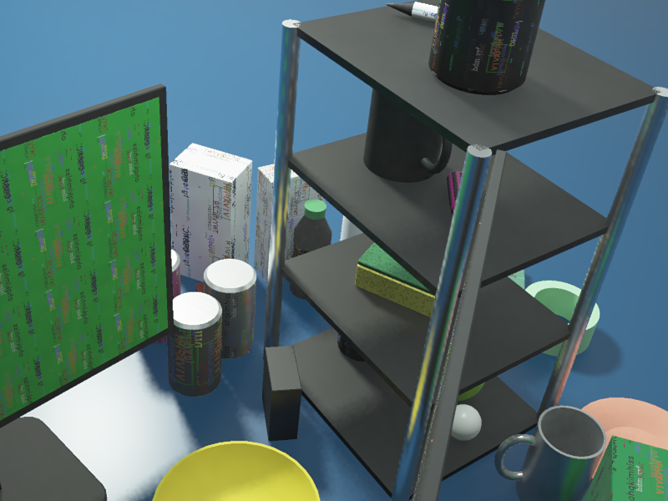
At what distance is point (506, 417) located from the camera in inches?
41.42

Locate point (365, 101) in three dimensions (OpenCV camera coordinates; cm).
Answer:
(6.4, -30.6, 171.6)

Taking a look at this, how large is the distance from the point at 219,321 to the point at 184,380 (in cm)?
9.3

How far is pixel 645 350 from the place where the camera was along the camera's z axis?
118.9 centimetres

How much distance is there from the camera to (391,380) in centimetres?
87.4

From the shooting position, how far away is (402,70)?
2.509 ft

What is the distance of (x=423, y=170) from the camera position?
2.938 ft

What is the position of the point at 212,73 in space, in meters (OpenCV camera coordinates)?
(-0.255, -0.372, 1.755)

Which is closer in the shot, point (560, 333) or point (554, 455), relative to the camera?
point (554, 455)

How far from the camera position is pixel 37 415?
997mm

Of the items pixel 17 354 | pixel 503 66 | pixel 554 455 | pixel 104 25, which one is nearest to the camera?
pixel 503 66

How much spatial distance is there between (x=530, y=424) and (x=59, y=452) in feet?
1.853

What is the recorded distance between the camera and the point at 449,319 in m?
0.759

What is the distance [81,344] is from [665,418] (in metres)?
0.723

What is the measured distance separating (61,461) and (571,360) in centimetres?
59.5

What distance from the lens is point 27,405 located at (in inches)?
33.64

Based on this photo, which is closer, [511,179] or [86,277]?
[86,277]

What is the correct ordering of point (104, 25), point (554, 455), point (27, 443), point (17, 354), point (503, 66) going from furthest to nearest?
point (104, 25) → point (27, 443) → point (554, 455) → point (17, 354) → point (503, 66)

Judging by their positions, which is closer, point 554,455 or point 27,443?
point 554,455

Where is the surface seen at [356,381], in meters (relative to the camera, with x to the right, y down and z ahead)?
(0.030, 0.168, 1.077)

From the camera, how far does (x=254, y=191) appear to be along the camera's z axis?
1.417 m

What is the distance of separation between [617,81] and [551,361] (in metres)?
0.480

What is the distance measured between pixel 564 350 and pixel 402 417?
0.214m
